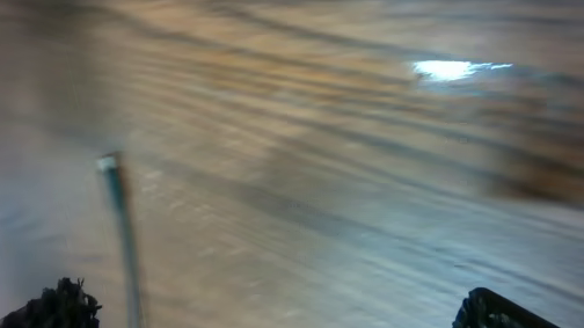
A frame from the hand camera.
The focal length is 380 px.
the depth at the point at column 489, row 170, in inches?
4.5

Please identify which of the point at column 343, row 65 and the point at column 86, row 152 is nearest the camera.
point at column 343, row 65

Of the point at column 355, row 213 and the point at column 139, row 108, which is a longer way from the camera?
point at column 139, row 108

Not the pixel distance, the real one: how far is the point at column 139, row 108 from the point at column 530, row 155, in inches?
6.4

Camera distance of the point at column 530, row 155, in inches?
4.2

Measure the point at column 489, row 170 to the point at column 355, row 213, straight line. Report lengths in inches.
1.9

